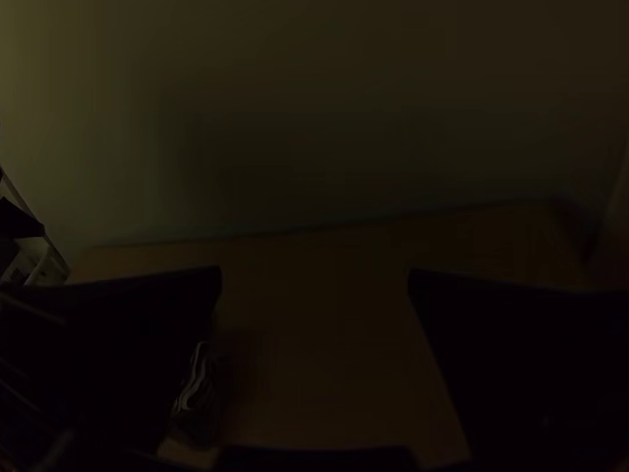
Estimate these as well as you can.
- Pixel (398,288) to pixel (81,52), how far? Use millimetres. Use a full sentence.
- The estimated distance from pixel (81,52) to pixel (398,288) is 683 millimeters.
- Distance between pixel (502,200) and pixel (242,235) please
Use millimetres. Use a full sentence.
- The real-world distance between pixel (502,200) and pixel (242,235) is approximately 533 millimeters.
- What distance separates pixel (81,52) from the camera? Use millimetres. Use a full sentence.
- The distance between the lens and pixel (81,52) is 345 millimeters.
- What distance is pixel (354,238) from the camera at? Use millimetres. Use a full sentence.
- Along the camera's viewing axis, pixel (354,238) is 513 millimeters out.
- Verify: pixel (466,195) has smaller depth from the camera than pixel (398,288). Return a boolean.
- False
